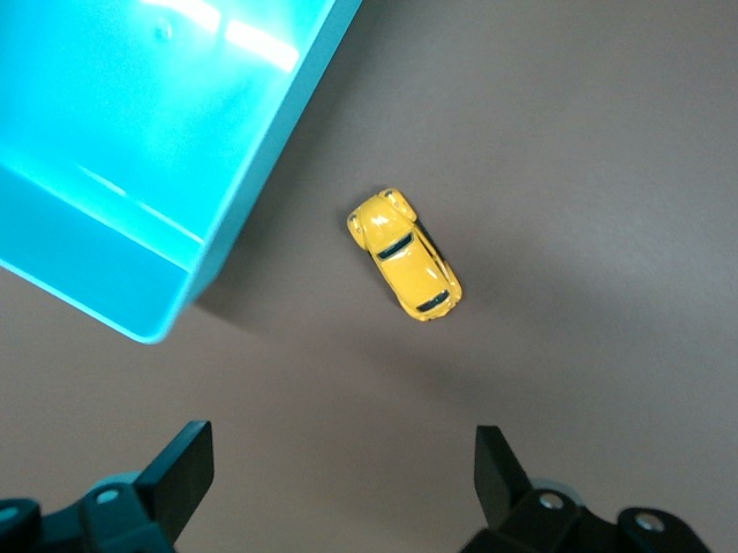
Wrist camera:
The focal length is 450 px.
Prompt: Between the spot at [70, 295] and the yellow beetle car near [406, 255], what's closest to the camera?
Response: The spot at [70, 295]

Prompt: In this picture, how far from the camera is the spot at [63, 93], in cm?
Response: Around 32.5 centimetres

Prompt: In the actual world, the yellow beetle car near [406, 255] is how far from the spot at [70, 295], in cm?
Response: Around 21.5 centimetres

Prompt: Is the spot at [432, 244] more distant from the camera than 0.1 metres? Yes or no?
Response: Yes

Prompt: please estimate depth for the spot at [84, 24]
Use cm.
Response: Around 31.2 centimetres

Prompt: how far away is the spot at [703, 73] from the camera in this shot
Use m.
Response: Around 0.309 metres

